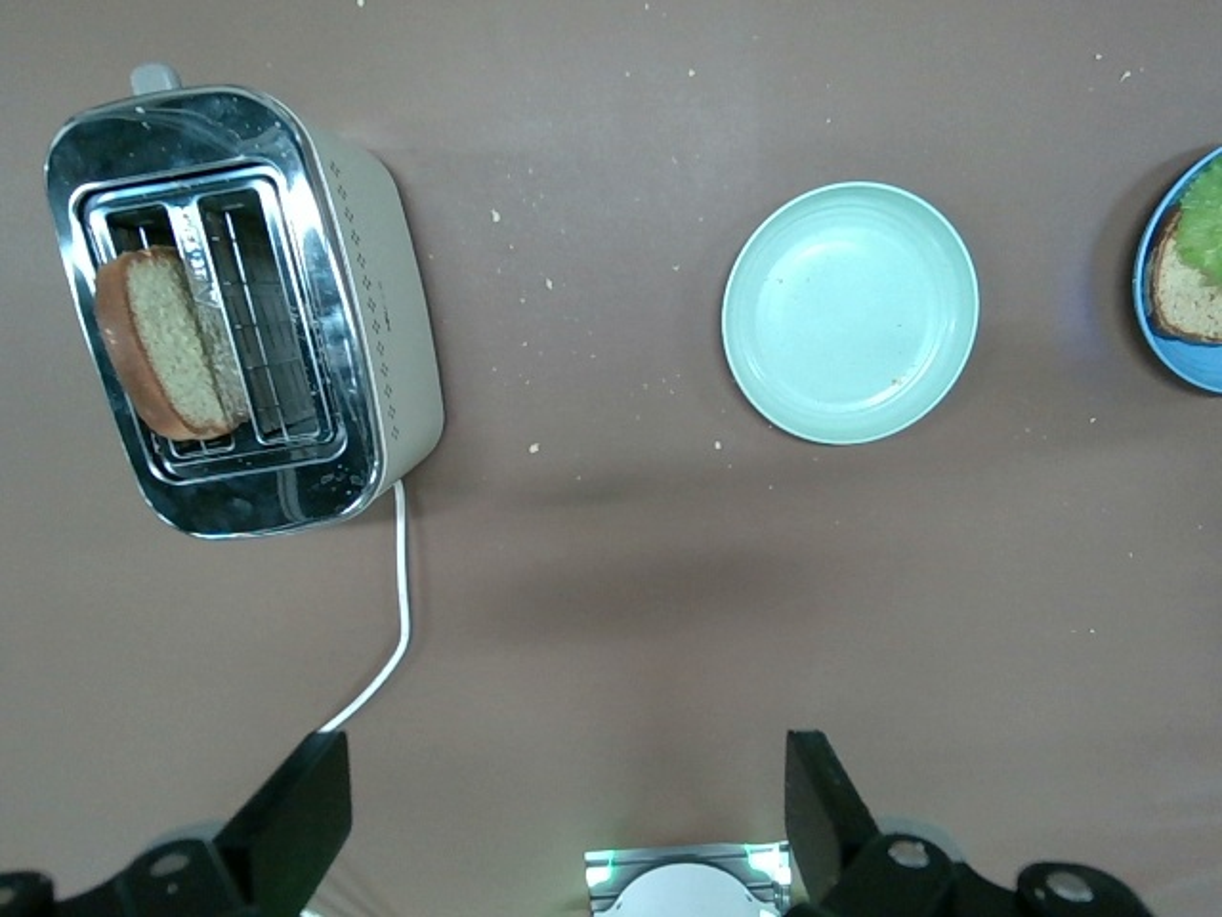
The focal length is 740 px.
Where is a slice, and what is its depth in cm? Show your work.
Pixel: (172, 354)
Edge pixels: (137, 251), (199, 437)
Apparent span = √((199 - 137)² + (437 - 251)²) = 196 px
True span ≈ 10.2 cm
Distance = focal length × true span / apparent span = 740 × 10.2 / 196 = 38.5 cm
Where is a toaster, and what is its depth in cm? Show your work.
Pixel: (281, 218)
Edge pixels: (196, 88), (305, 525)
Apparent span = √((305 - 196)² + (525 - 88)²) = 450 px
True span ≈ 24.3 cm
Distance = focal length × true span / apparent span = 740 × 24.3 / 450 = 40.0 cm
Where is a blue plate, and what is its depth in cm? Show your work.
Pixel: (850, 314)
Edge pixels: (756, 407), (944, 219)
Apparent span = √((944 - 756)² + (407 - 219)²) = 266 px
True span ≈ 19.8 cm
Distance = focal length × true span / apparent span = 740 × 19.8 / 266 = 55.1 cm
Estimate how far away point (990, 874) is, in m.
0.710
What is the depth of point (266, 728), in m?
0.674
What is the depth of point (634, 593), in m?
0.643
